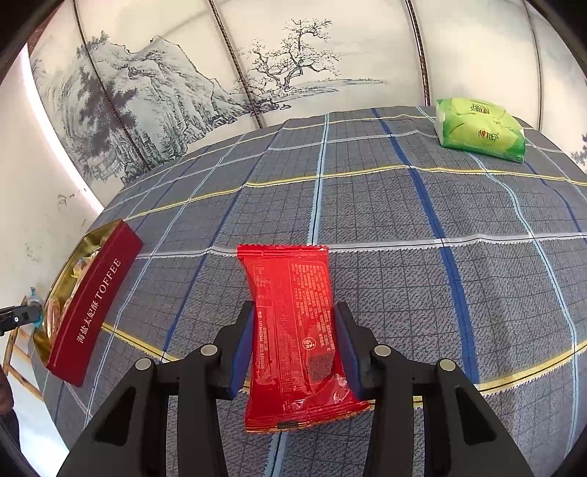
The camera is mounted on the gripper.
Input: Quick one: depth of the spot at column 355, row 204 in millimetres? No need to be exact.
Output: 200 mm or so.
Input: Is the spot at column 348, row 431 more in the foreground than the spot at column 238, row 151?
Output: yes
Input: Identify the one closer to the camera: the spot at column 324, row 379 or the spot at column 412, row 295.
Output: Closer: the spot at column 324, row 379
Input: The spot at column 124, row 296 vs the spot at column 440, row 89, which is nearer the lens?
Output: The spot at column 124, row 296 is closer.
